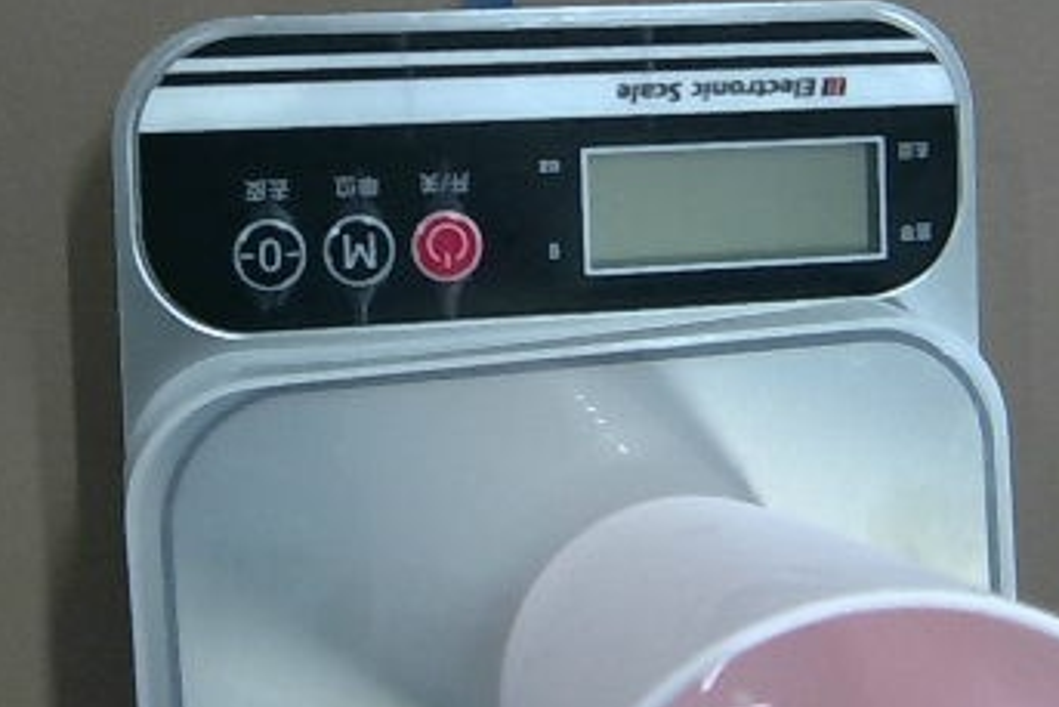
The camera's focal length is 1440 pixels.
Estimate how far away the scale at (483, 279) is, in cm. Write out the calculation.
Real size: about 14.4 cm
Edges: (128, 457), (1004, 425)
Size in pixels = sqrt((1004 - 128)^2 + (457 - 425)^2) = 877 px
Distance from the camera = focal length * real size / size in pixels = 1440 * 14.4 / 877 = 23.6 cm
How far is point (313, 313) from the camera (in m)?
0.24
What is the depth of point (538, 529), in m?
0.23
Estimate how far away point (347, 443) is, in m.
0.22
